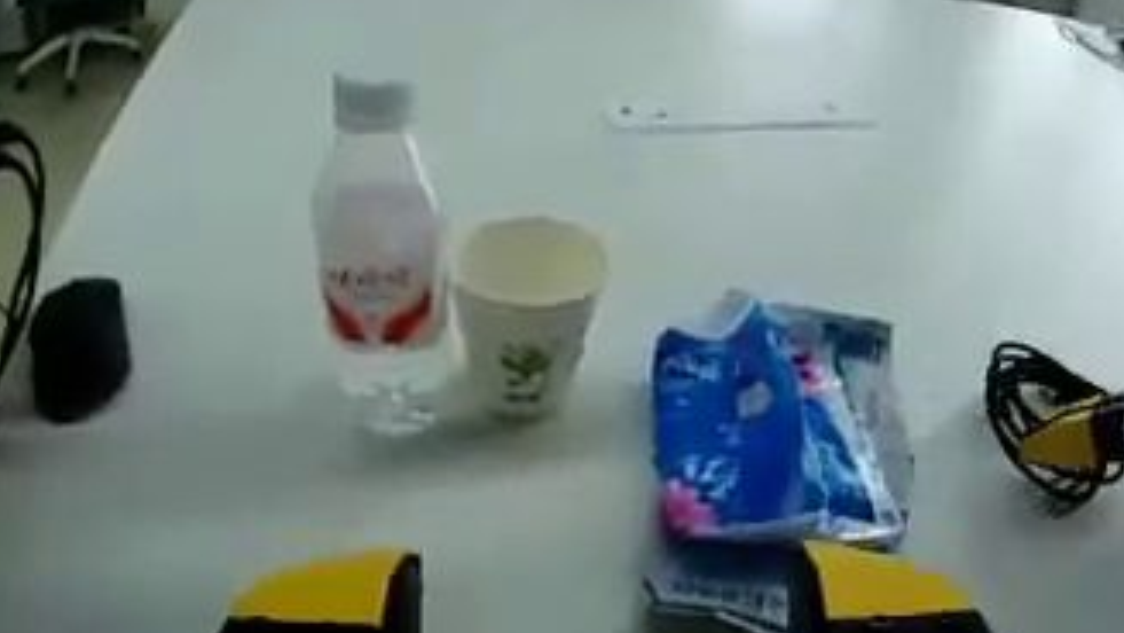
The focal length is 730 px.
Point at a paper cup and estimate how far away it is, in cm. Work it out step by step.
Pixel: (527, 276)
Endpoints: (489, 409), (544, 218)
Span in pixels = √((544 − 489)² + (409 − 218)²) = 199 px
True span ≈ 9.7 cm
Distance from the camera = focal length × true span ÷ span in pixels = 730 × 9.7 ÷ 199 = 35.6 cm
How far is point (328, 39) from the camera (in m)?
0.75
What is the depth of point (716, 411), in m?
0.34
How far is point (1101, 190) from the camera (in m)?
0.67
